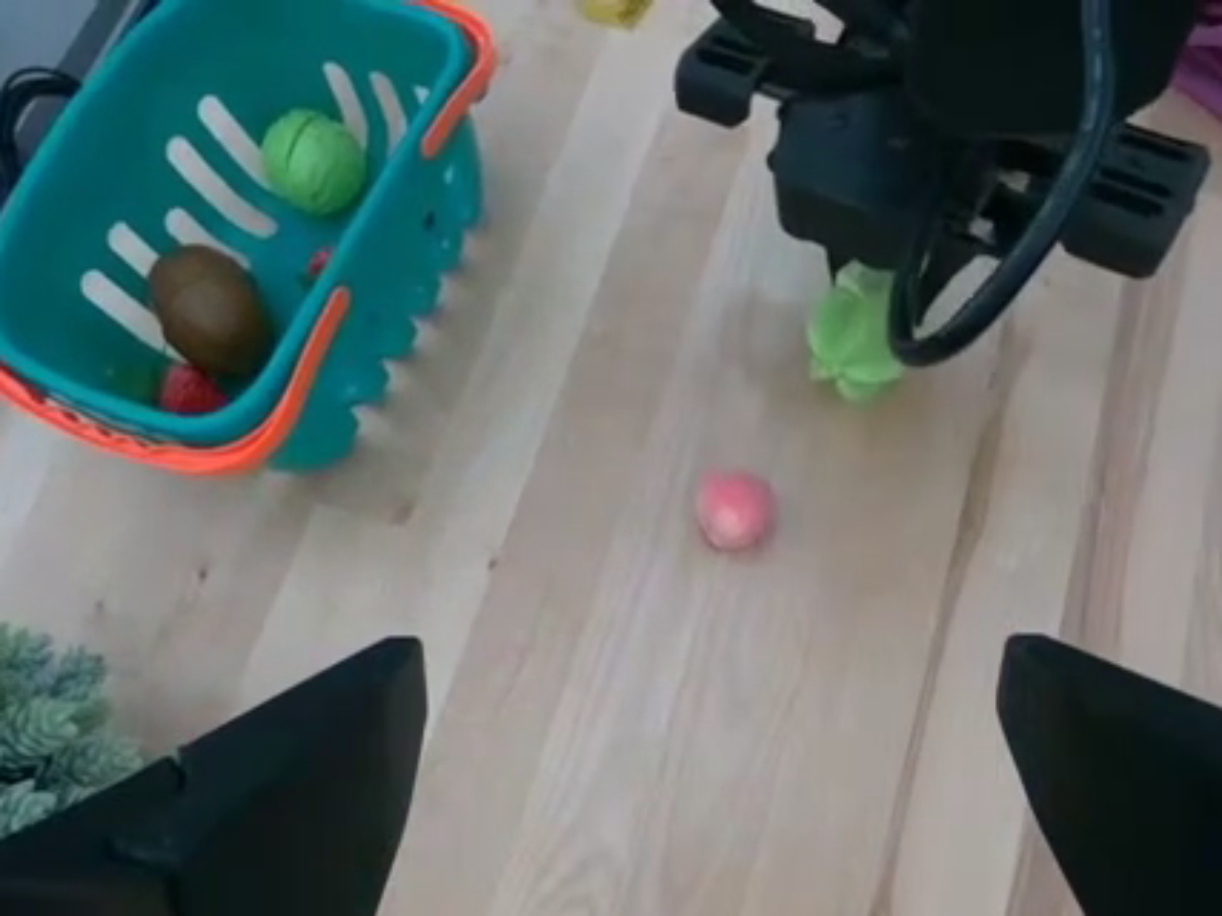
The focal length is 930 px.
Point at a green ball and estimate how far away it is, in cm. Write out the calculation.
Location: (316, 158)
Edges: (291, 201), (336, 121)
Size in pixels = √((336 − 291)² + (201 − 121)²) = 92 px
Physical size ≈ 4.5 cm
Distance = focal length × physical size / size in pixels = 930 × 4.5 / 92 = 45.5 cm
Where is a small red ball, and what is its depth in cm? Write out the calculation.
Location: (734, 505)
Edges: (696, 512), (774, 512)
Size in pixels = 774 − 696 = 78 px
Physical size ≈ 3.2 cm
Distance = focal length × physical size / size in pixels = 930 × 3.2 / 78 = 38.2 cm
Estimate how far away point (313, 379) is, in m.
0.356
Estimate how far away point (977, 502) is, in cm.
39.3
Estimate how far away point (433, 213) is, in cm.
40.9
